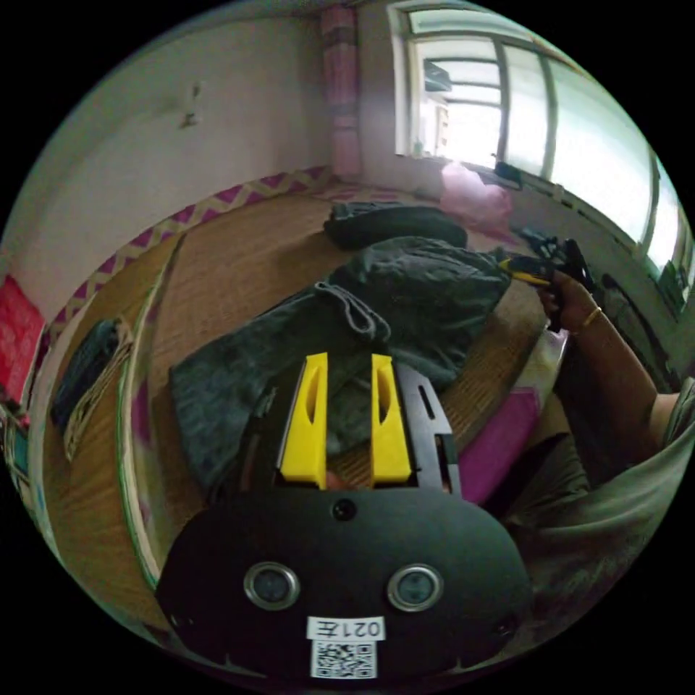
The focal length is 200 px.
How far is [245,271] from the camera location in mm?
633

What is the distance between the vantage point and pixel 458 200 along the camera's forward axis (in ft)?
2.752

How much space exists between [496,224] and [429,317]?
3.385 feet

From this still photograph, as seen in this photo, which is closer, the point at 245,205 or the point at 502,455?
the point at 502,455

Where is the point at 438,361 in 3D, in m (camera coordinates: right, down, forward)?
(0.143, 0.013, 0.310)

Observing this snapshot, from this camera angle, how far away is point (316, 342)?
1.132 ft

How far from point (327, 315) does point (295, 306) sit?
7.0cm

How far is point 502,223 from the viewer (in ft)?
2.628

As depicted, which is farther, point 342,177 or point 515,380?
point 342,177

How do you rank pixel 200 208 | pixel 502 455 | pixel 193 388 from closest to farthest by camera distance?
1. pixel 502 455
2. pixel 193 388
3. pixel 200 208

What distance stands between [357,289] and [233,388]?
312mm

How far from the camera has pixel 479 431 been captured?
25.0cm

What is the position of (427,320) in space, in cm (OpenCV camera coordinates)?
(14.2, -6.0, 35.3)

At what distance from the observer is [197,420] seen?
0.260m

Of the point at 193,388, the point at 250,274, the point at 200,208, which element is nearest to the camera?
the point at 193,388

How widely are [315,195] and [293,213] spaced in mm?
586

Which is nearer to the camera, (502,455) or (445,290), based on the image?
(502,455)

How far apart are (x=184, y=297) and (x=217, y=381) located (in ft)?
1.700

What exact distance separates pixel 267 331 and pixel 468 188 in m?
1.241

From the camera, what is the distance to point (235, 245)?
2.697 feet

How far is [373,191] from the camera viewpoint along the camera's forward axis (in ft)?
4.493

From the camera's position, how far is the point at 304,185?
66.83 inches

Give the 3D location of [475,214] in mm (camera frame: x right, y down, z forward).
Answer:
(690, -761, 840)
